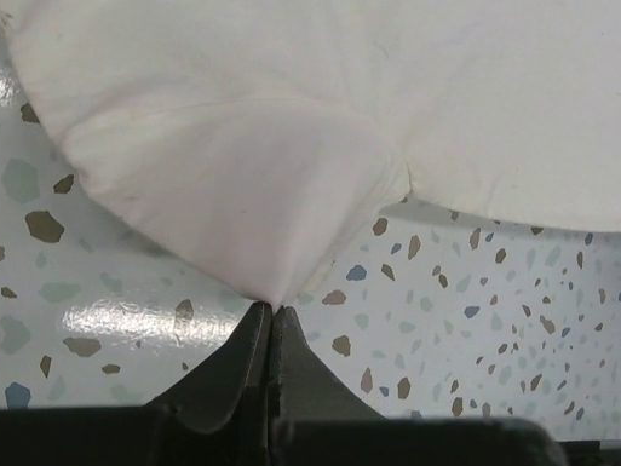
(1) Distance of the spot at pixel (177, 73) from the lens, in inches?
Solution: 10.3in
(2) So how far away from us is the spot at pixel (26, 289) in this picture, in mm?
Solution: 258mm
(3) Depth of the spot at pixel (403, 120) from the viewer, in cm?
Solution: 36.4cm
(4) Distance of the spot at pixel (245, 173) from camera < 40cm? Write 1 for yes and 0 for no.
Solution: 1
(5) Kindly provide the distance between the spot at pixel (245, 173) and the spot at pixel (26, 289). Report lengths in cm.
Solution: 14.3cm
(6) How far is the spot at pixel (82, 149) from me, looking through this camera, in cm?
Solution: 24.0cm
